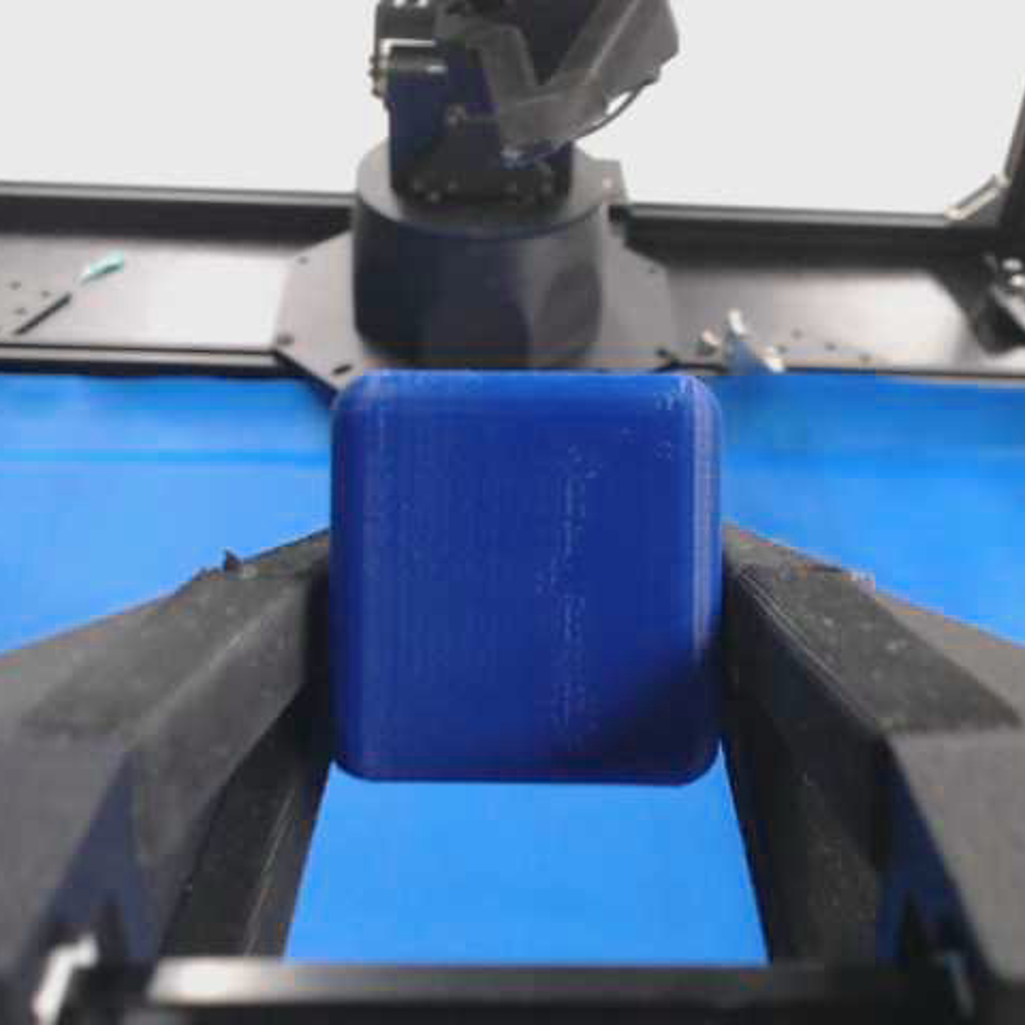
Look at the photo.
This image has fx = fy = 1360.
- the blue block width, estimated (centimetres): 4
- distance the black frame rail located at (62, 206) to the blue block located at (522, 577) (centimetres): 72
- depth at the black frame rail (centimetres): 78
